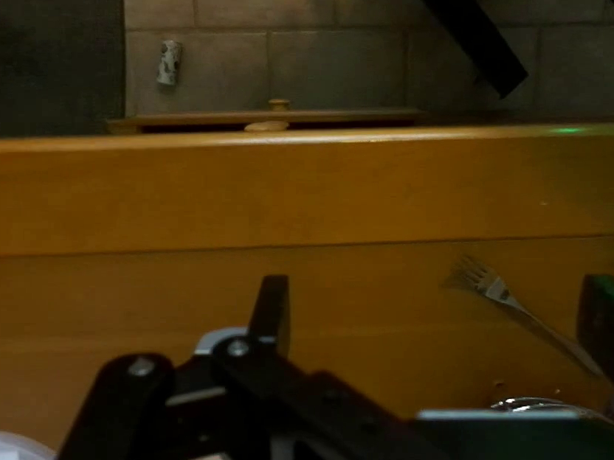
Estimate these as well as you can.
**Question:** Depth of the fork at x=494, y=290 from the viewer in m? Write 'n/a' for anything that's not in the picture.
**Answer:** The camera sees the fork at x=494, y=290 at a depth of 0.434 metres.

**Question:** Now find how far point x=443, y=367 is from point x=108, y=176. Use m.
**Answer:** The direct distance between point x=108, y=176 and point x=443, y=367 works out to 0.308 metres.

